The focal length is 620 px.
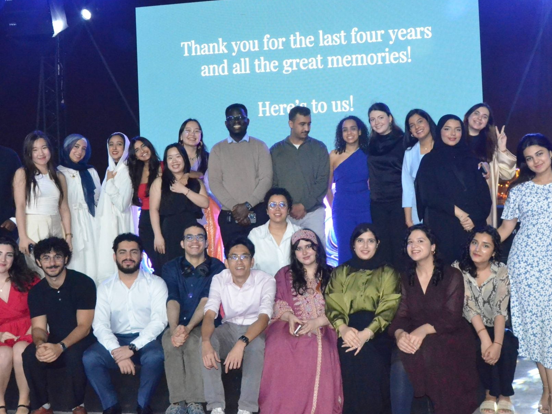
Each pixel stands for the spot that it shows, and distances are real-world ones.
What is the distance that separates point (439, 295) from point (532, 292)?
47cm

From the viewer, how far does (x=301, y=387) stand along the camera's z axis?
299 centimetres

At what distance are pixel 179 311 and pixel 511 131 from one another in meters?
5.85

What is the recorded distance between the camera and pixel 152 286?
3.48 m

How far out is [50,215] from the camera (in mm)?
4002

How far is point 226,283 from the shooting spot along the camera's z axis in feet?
11.2

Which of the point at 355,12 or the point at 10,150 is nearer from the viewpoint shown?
the point at 10,150

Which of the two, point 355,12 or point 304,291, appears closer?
point 304,291

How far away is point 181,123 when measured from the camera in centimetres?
663

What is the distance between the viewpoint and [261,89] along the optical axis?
6423 millimetres

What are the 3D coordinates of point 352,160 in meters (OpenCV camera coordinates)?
(0.53, -0.32, 4.25)

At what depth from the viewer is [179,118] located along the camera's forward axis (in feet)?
21.5

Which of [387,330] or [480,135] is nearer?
[387,330]

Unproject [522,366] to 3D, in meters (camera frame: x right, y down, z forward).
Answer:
(1.65, 1.07, 4.13)

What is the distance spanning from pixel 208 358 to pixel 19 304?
1.19 metres

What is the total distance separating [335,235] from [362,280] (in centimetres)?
129

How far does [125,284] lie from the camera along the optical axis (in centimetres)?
351

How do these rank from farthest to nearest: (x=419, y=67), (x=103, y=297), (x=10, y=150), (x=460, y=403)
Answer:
(x=419, y=67) → (x=10, y=150) → (x=103, y=297) → (x=460, y=403)

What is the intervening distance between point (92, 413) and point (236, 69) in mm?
4040

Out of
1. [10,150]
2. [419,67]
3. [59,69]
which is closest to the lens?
[10,150]

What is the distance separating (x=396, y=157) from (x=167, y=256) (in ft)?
5.52

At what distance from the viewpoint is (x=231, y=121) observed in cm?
428

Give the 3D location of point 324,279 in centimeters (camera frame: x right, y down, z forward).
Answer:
(26, 38, 328)
